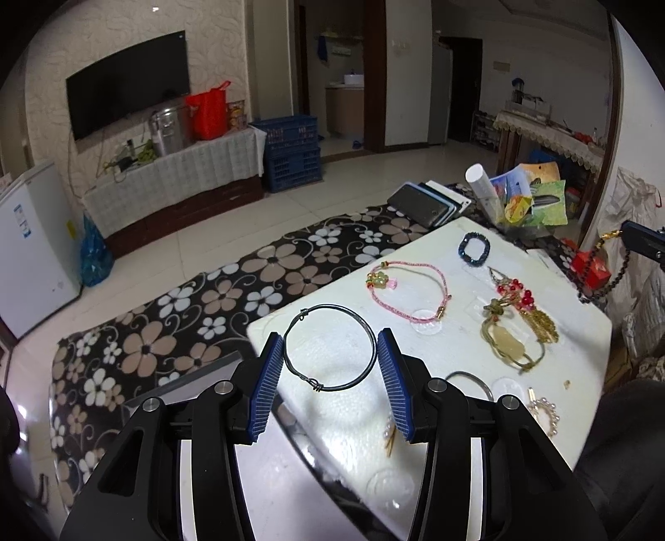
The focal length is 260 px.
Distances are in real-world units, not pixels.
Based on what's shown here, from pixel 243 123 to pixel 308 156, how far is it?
53.0 centimetres

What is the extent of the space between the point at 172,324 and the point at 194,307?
45mm

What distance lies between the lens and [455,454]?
4.7 centimetres

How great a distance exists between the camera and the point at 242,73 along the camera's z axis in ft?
4.350

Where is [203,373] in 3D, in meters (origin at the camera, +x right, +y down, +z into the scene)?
(-0.140, 0.107, 0.238)

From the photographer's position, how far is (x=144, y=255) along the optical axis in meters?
1.213

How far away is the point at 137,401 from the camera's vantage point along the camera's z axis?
0.644 ft

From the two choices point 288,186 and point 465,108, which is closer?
point 288,186

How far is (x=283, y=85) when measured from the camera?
59.74 inches

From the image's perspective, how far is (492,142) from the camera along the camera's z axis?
3010 millimetres

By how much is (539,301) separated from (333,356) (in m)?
0.230

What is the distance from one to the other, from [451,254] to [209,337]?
327mm

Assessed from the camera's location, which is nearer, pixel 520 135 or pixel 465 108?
pixel 520 135

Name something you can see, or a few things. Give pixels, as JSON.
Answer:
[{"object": "dark wire bangle", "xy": [330, 347]}, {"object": "white foam counter", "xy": [582, 333]}, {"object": "dark blue bead bracelet", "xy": [474, 248]}, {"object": "pink cord bracelet", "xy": [405, 293]}, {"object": "thin dark hoop", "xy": [469, 381]}, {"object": "pearl hair clip", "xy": [543, 411]}]

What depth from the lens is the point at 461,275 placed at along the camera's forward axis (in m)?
0.250

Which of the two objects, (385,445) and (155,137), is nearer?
(385,445)

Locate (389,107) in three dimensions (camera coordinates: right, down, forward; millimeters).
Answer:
(585, -1725, 2181)

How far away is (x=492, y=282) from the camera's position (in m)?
0.239
